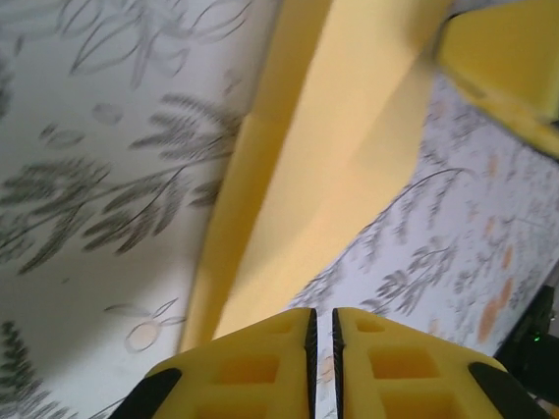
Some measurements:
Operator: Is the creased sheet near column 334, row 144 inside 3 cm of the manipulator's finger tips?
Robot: No
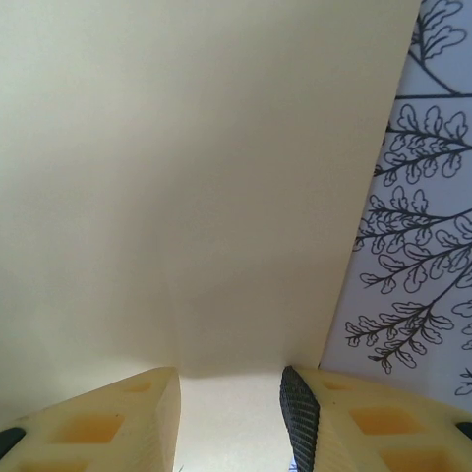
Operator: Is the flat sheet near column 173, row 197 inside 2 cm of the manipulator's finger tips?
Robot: No
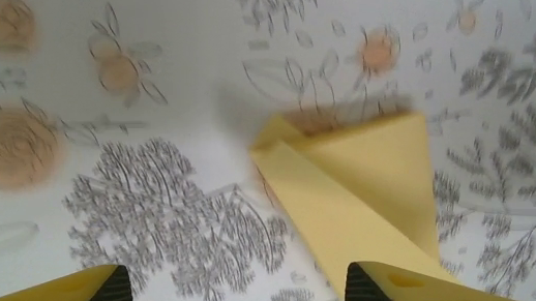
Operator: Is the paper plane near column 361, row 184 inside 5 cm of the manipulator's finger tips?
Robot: No
